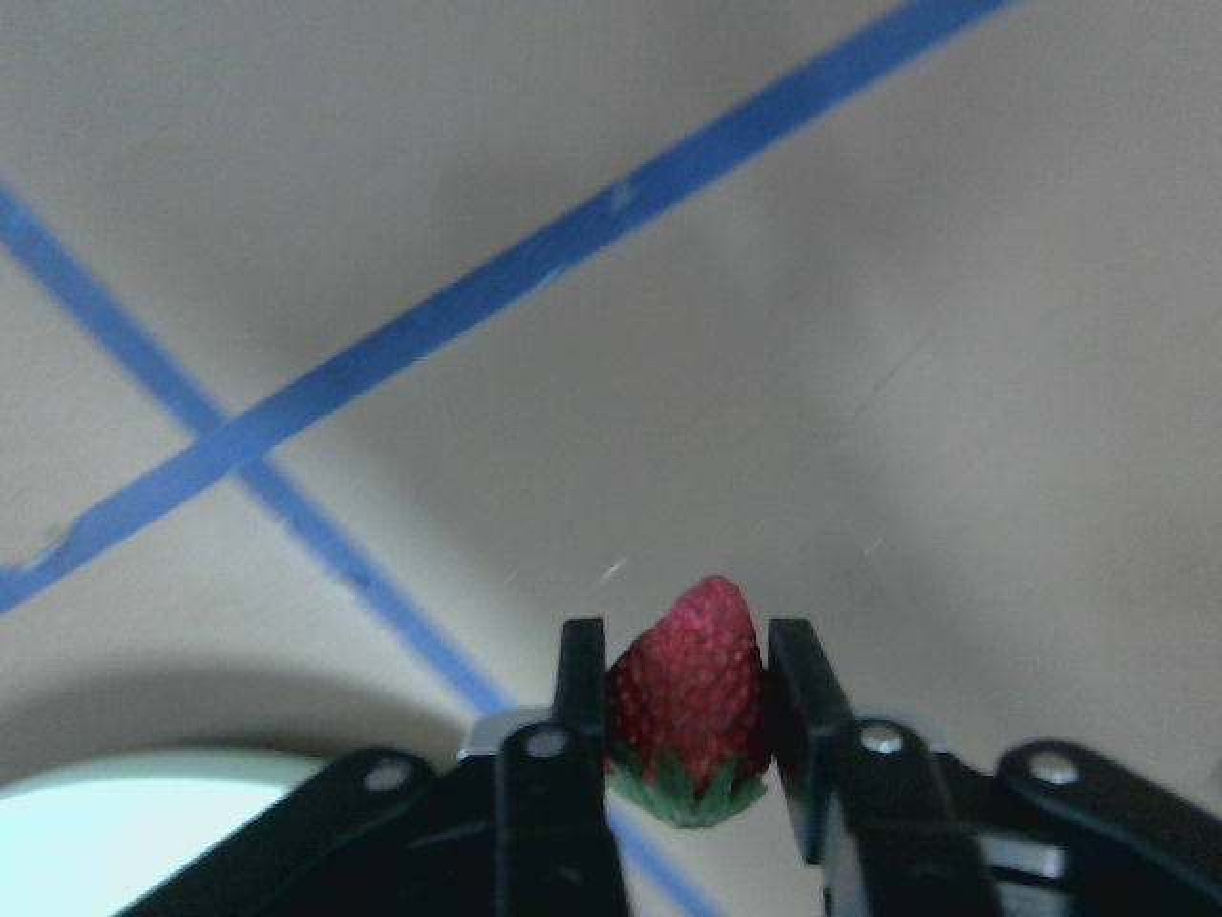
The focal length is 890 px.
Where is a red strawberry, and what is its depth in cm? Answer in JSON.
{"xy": [690, 753], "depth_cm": 13.6}
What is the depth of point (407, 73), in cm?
15.5
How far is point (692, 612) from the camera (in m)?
0.15
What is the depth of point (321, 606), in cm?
20.9
